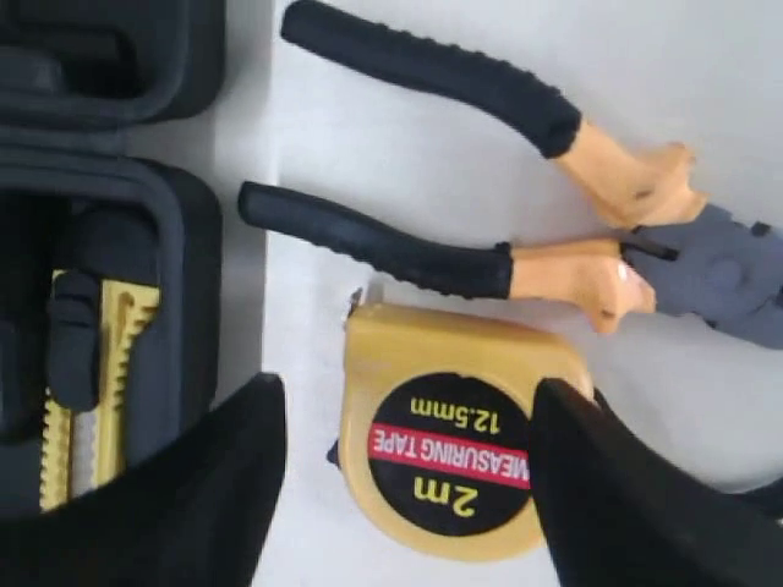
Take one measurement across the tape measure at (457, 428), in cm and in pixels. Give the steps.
Real size ≈ 5.7 cm
Endpoints: (436, 554), (476, 318)
Apparent size = sqrt((476 - 436)^2 + (554 - 318)^2) = 239 px
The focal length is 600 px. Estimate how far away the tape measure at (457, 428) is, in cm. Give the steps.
Depth = focal length * real size / apparent size = 600 * 5.7 / 239 = 14.3 cm
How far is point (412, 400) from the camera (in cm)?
14.0
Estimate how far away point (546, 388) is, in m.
0.111
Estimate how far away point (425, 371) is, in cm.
13.9
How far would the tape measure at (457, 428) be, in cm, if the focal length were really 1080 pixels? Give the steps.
Depth = focal length * real size / apparent size = 1080 * 5.7 / 239 = 25.8 cm
